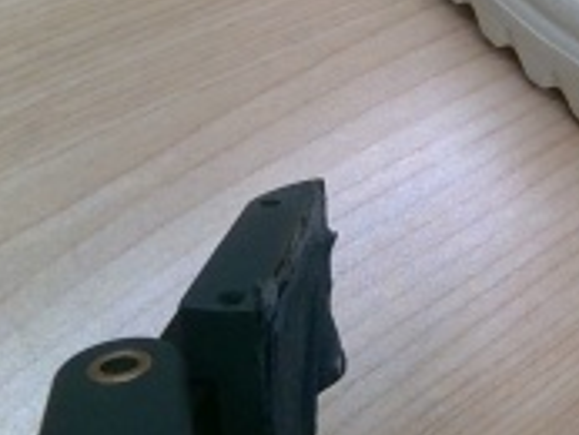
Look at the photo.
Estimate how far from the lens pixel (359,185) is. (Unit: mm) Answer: 165 mm
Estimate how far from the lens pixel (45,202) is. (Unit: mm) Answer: 161 mm
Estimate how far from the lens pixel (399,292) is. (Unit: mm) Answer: 155 mm
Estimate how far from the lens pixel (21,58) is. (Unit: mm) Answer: 175 mm
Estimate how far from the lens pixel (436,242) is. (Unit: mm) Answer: 161 mm
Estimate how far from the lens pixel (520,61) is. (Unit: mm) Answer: 181 mm
